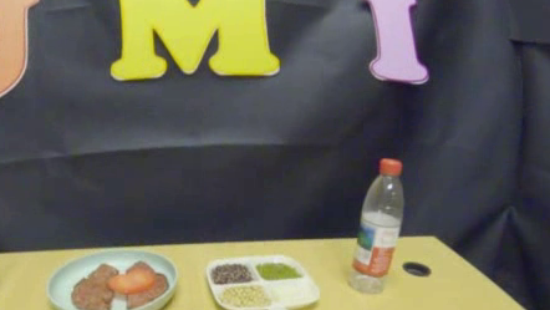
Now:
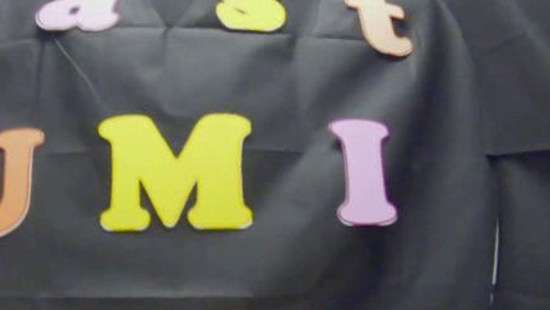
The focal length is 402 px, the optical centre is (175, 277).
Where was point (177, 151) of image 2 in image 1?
[194, 0]
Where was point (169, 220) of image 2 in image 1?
[189, 67]
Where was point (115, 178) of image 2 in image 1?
[125, 28]
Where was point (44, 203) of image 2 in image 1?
[44, 60]
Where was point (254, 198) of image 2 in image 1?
[281, 47]
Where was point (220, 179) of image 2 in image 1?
[244, 27]
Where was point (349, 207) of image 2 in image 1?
[380, 63]
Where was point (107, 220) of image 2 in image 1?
[118, 70]
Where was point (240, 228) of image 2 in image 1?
[267, 75]
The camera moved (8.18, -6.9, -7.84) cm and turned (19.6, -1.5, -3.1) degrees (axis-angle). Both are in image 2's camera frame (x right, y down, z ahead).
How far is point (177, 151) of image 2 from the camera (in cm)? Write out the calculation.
In image 1: (194, 0)
Lens distortion: too large to triangulate
Depth ≈ 90.6 cm
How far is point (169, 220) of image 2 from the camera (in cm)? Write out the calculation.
In image 1: (189, 67)
Lens distortion: too large to triangulate
Depth ≈ 93.0 cm
